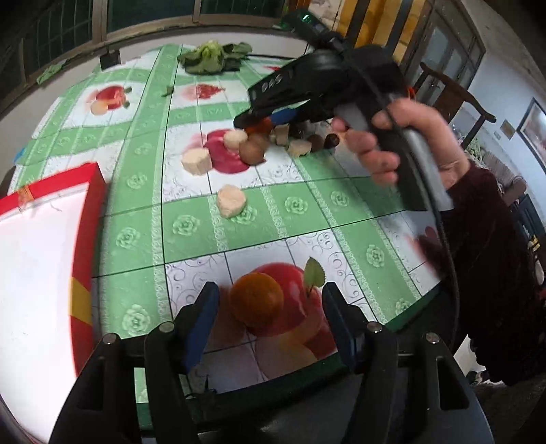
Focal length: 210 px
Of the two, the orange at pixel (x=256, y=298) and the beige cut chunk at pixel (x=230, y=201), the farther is the beige cut chunk.
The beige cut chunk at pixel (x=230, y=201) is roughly 2.4 cm across.
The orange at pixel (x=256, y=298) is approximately 3.2 cm in width.
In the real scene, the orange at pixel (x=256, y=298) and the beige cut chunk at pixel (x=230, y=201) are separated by 8.0 cm, point to point.
